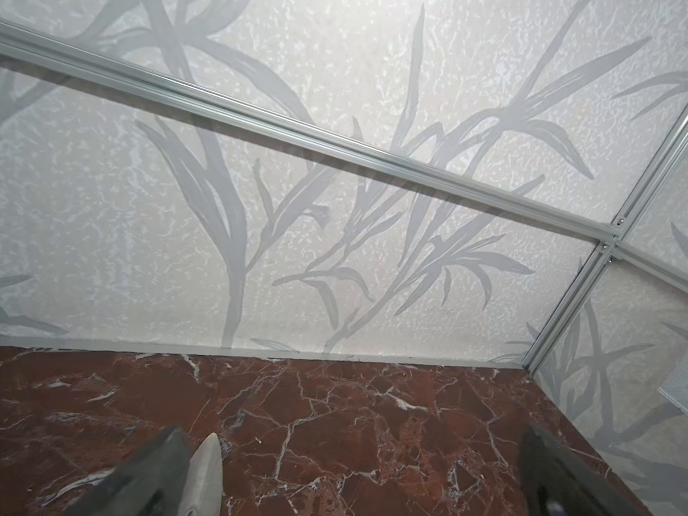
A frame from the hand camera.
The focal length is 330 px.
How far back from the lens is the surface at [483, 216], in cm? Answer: 68.5
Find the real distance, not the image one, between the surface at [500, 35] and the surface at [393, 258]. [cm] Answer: 39.2
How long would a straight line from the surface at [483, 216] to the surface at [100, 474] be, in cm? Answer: 71.2
